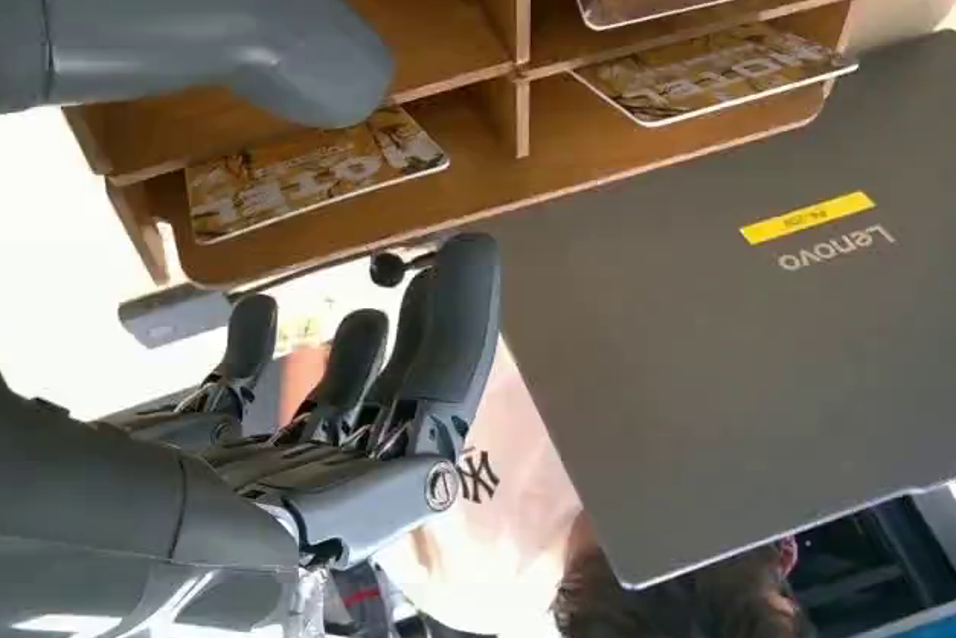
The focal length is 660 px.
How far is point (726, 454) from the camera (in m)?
0.285
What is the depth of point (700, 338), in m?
0.320
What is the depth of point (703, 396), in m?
0.302
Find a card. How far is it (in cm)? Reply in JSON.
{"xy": [307, 170], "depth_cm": 15.7}
